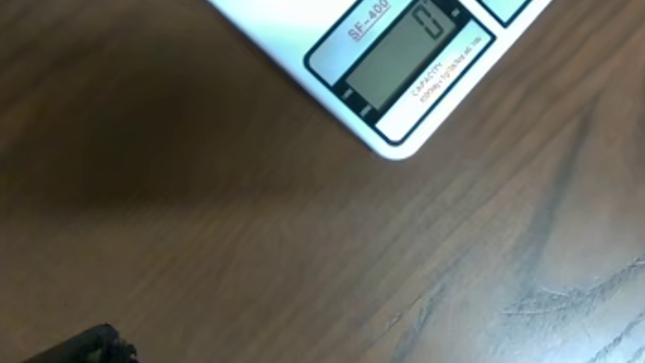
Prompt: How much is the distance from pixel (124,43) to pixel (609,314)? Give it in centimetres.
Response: 25.4 cm.

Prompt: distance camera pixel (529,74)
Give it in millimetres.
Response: 269 mm.

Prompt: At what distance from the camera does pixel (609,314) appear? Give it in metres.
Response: 0.261 m.

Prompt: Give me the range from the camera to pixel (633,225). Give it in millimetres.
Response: 262 mm.

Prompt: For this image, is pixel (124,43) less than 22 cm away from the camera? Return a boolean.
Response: False

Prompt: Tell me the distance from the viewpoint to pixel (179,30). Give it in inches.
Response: 11.2 in.

